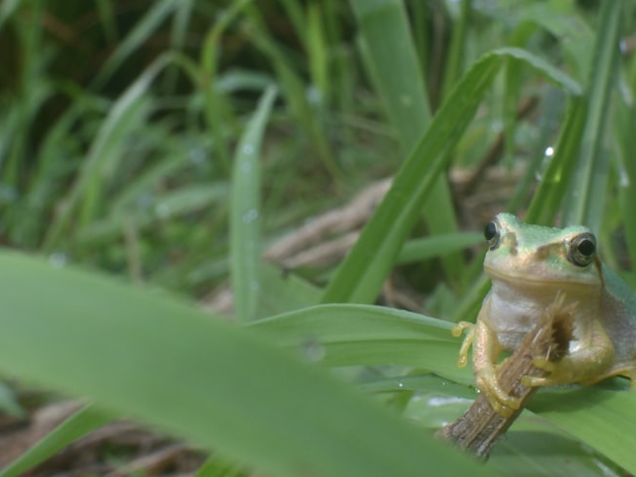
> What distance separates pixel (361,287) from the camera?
Approximately 7.2 inches.
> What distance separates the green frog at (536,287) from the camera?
Approximately 6.0 inches.
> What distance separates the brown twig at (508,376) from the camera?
Approximately 5.7 inches.
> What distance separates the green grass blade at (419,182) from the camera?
Approximately 7.1 inches.
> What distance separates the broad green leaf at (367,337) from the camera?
Approximately 5.9 inches.
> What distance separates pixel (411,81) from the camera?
Approximately 8.1 inches.
